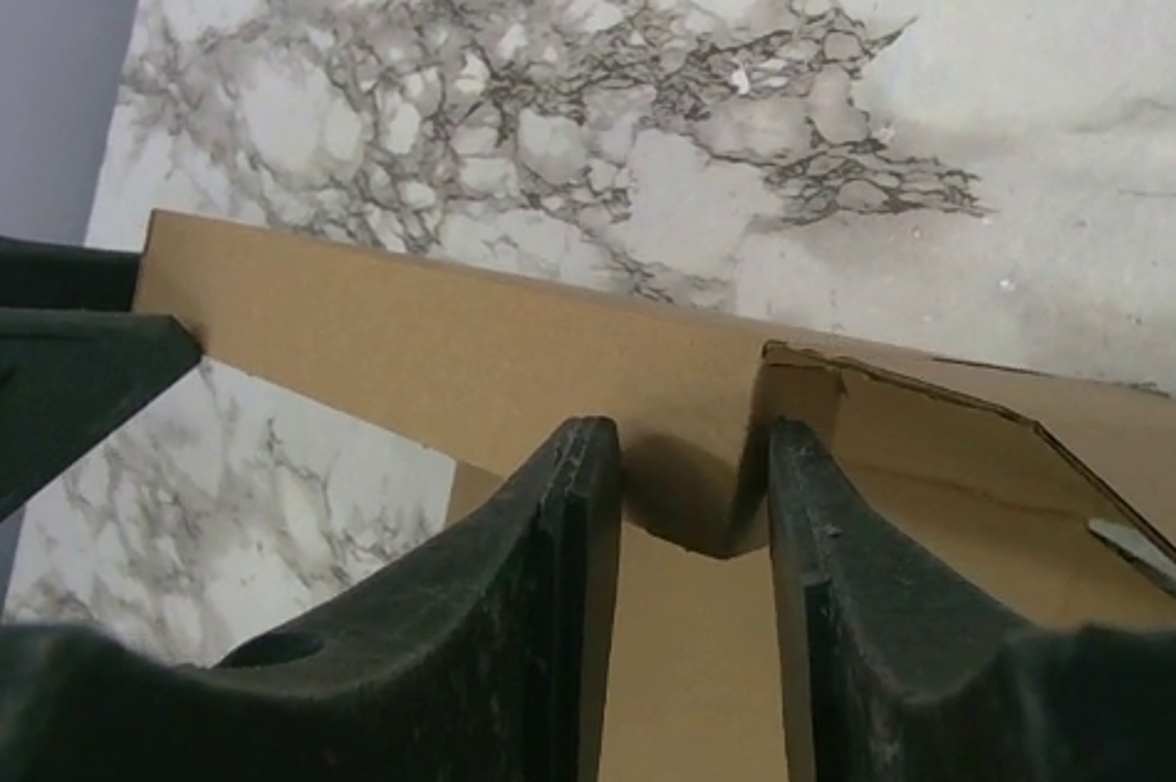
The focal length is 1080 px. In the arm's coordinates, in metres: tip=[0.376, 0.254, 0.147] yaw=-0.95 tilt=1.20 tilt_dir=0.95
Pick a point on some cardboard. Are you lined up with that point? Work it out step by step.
Cardboard: at (1003, 459)
Going straight down, the gripper lands at: (691, 442)
Offset right in the picture ≈ -0.012 m, ignoring height (the point only appears right of the landing spot because of the viewpoint)
Offset up in the picture ≈ 0.004 m
Picture right, in the arm's axes = (cos(yaw), sin(yaw)) = (cos(-0.95), sin(-0.95)) = (0.582, -0.813)
Picture up, in the arm's axes = (-sin(yaw), cos(yaw)) = (0.813, 0.582)
Move = offset right · picture right + offset up · picture up = -0.012 · (0.582, -0.813) + 0.004 · (0.813, 0.582) = (-0.004, 0.012) m
New position = tip + move = (0.376, 0.254) + (-0.004, 0.012) = (0.372, 0.266) m
Length of the move = √((-0.004)² + 0.012²) = 0.013 m
Lined up (within 0.02 m)? 0.013 < 0.02, so yes
